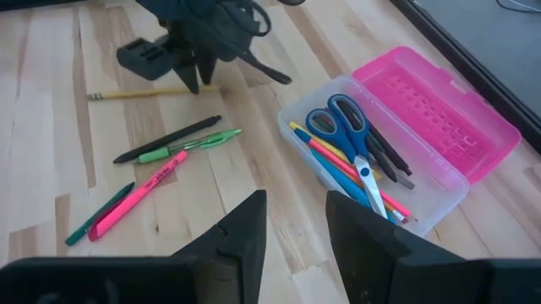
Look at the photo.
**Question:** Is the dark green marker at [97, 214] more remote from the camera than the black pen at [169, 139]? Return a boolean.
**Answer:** false

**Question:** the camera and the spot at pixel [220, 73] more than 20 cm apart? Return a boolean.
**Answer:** true

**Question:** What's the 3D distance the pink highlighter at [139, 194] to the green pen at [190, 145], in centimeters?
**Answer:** Around 8.4 cm.

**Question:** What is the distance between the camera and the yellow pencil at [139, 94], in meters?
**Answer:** Roughly 0.392 m from the viewpoint.

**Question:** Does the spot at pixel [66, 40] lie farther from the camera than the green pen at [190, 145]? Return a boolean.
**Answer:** true

